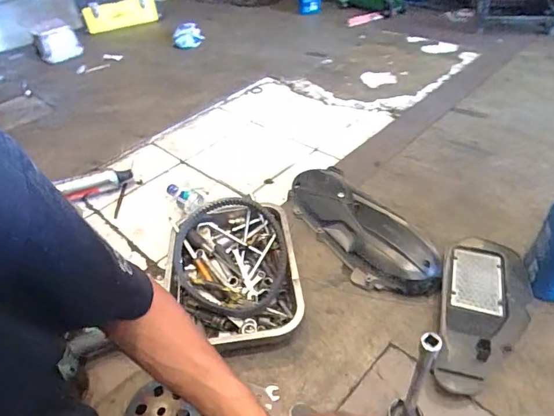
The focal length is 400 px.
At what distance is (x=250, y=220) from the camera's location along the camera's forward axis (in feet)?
3.130

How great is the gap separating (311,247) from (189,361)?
545 millimetres

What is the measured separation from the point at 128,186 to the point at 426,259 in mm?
885

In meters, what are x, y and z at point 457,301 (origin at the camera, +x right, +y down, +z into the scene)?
(0.350, 0.181, 0.778)

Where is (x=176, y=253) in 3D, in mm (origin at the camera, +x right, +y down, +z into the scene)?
(-230, 103, 900)

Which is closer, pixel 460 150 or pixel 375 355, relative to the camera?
pixel 375 355

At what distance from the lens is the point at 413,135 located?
1220 millimetres

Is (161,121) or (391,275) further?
(161,121)

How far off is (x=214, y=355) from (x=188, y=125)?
1.207 meters

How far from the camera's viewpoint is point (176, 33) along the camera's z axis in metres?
2.245

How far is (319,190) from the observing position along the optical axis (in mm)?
1015

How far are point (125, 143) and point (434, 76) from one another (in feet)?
4.037

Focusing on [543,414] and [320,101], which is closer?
[543,414]

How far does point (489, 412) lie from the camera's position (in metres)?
0.647

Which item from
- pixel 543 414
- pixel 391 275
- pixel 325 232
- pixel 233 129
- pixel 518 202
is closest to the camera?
pixel 543 414

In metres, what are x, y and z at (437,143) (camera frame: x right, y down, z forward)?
(0.472, -0.191, 1.180)

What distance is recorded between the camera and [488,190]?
1.059 meters

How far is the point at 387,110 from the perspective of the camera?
1.384 m

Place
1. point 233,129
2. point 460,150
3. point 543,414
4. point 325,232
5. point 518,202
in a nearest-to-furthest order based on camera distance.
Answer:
point 543,414, point 325,232, point 518,202, point 460,150, point 233,129

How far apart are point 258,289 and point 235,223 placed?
0.203m

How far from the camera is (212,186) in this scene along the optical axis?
1.205m

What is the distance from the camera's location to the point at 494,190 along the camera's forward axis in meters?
1.059

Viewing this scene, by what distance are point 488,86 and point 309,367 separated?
3.462 ft
